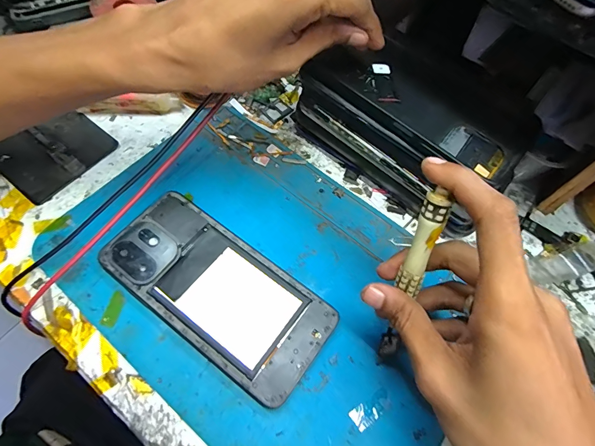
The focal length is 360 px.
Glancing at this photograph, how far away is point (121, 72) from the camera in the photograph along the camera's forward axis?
0.196 metres

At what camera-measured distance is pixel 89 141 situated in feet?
1.003

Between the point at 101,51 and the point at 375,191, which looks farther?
the point at 375,191

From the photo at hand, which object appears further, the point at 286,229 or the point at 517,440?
the point at 286,229

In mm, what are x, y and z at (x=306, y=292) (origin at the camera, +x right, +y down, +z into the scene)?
(6, 49, 254)

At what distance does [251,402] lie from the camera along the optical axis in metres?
0.226

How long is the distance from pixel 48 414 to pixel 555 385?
52.8 centimetres

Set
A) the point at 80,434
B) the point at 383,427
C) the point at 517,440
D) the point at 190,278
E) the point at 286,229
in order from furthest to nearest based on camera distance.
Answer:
the point at 80,434 > the point at 286,229 > the point at 190,278 > the point at 383,427 > the point at 517,440

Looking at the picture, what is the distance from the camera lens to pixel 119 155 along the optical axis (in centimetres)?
30.8

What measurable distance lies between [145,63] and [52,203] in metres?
0.155

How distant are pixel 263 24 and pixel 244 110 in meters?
0.154

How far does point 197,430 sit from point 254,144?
0.217 meters

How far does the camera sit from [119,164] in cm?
30.5

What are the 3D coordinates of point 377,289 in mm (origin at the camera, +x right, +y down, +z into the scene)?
(44, 37, 199)

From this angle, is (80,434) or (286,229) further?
(80,434)

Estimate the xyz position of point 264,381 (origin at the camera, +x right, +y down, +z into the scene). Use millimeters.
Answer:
(-20, 98, 225)

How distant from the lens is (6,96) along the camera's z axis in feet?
0.680

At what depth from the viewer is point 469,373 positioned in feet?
0.509

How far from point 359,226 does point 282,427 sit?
0.151 metres

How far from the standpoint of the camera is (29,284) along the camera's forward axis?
25.4 cm

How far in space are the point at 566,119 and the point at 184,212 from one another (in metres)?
0.292

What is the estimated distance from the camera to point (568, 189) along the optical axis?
0.277 meters

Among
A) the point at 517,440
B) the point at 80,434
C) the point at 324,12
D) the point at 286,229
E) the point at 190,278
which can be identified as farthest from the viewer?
the point at 80,434
